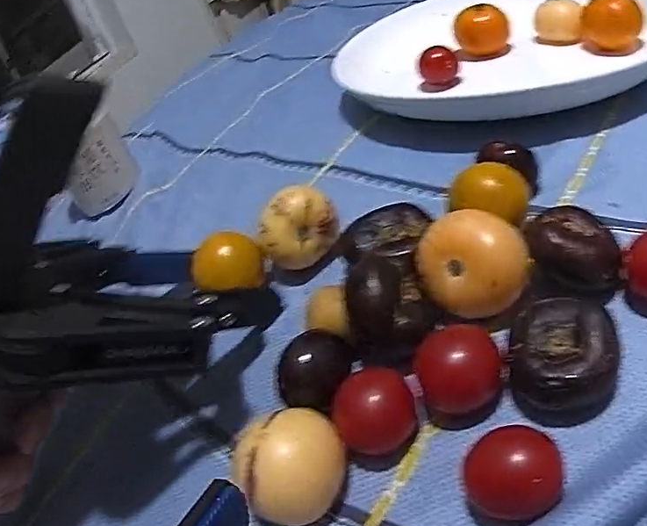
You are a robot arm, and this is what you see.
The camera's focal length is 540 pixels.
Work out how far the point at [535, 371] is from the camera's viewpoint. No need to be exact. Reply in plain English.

16 cm.

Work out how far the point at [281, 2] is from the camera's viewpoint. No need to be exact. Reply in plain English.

161 cm.

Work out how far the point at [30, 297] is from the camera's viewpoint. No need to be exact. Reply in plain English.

18 cm.

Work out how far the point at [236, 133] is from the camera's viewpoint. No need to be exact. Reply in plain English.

45 cm.

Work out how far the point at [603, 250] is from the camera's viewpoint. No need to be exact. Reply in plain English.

19 cm.

